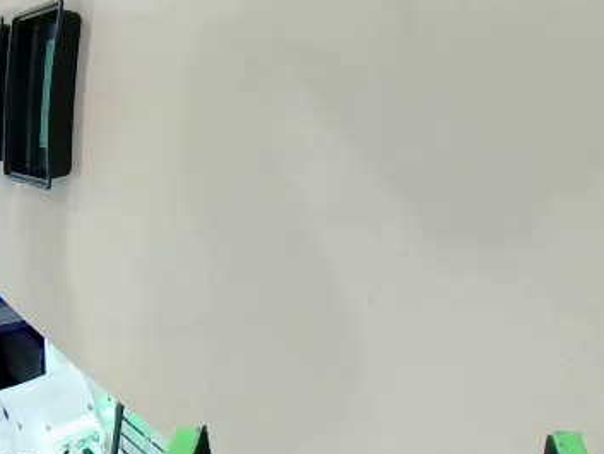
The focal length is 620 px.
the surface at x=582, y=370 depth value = 27.3 cm.
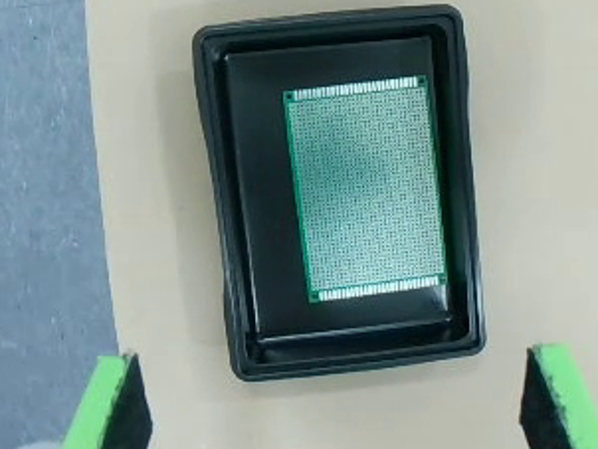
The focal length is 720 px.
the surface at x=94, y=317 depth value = 133.6 cm.
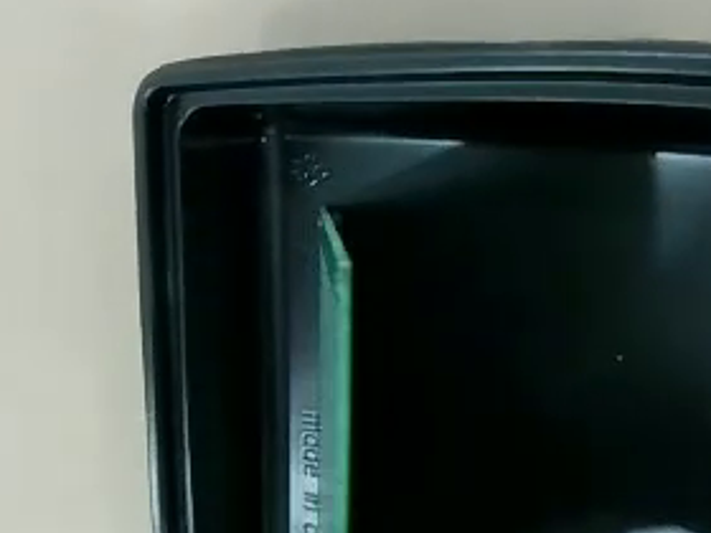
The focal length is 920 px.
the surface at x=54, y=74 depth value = 24.0 cm.
